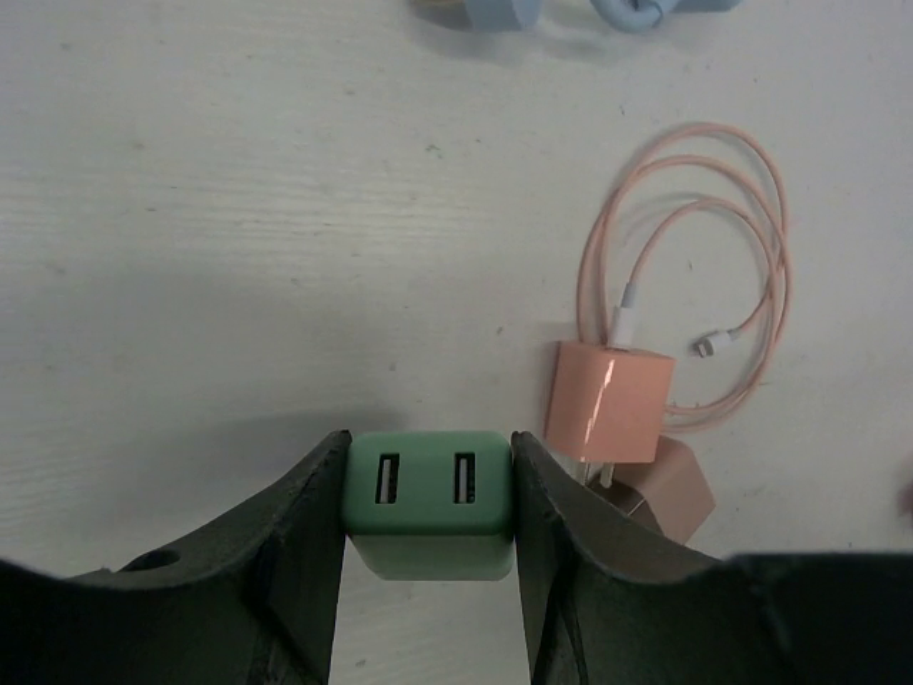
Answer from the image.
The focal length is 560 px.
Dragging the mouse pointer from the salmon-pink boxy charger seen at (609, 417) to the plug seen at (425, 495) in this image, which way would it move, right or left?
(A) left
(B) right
(A) left
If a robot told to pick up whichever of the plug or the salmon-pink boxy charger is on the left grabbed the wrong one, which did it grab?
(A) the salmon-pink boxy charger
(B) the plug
(A) the salmon-pink boxy charger
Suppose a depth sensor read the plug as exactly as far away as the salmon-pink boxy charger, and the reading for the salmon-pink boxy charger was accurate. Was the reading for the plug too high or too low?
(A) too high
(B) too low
(A) too high
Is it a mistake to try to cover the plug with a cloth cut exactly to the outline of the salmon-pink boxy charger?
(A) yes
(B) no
(B) no
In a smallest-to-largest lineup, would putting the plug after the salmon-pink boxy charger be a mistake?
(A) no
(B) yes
(B) yes
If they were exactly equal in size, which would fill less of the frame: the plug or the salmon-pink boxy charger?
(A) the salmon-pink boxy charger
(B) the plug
(A) the salmon-pink boxy charger
